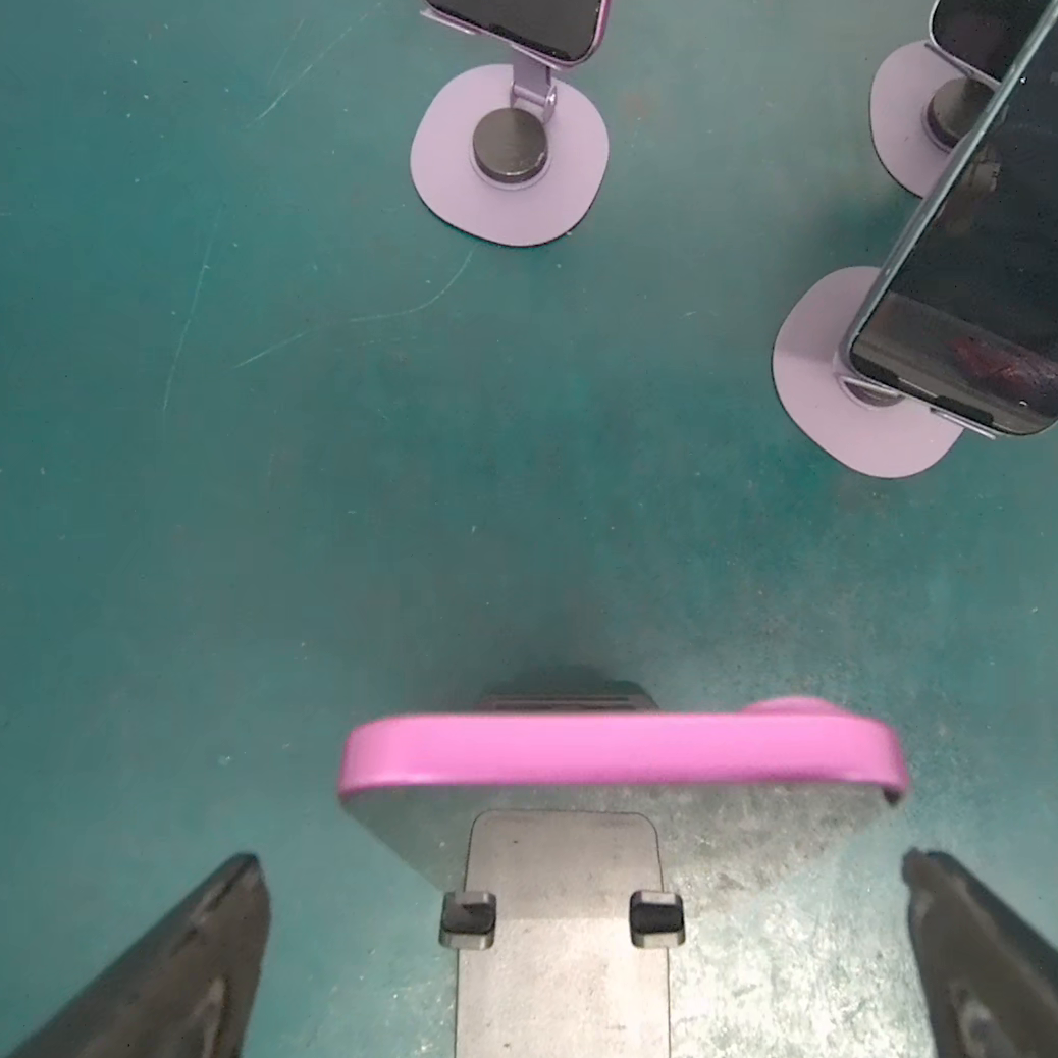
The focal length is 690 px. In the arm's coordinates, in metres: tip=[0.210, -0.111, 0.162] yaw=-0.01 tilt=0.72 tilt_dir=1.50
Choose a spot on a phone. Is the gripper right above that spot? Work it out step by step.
Phone: pixel (621, 757)
Going straight down, the gripper lands at: (561, 776)
Offset right in the picture ≈ 0.002 m
Offset up in the picture ≈ 0.020 m
Picture right, in the arm's axes = (cos(yaw), sin(yaw)) = (cos(-0.01), sin(-0.01)) = (1.000, -0.010)
Picture up, in the arm's axes = (-sin(yaw), cos(yaw)) = (0.010, 1.000)
Move = offset right * picture right + offset up * picture up = 0.002 * (1.000, -0.010) + 0.020 * (0.010, 1.000) = (0.002, 0.020) m
New position = tip + move = (0.210, -0.111) + (0.002, 0.020) = (0.212, -0.091) m
Length of the move = sqrt(0.002^2 + 0.020^2) = 0.02010 m
Lined up (within 0.02 m)? 0.02010 >= 0.02, so no
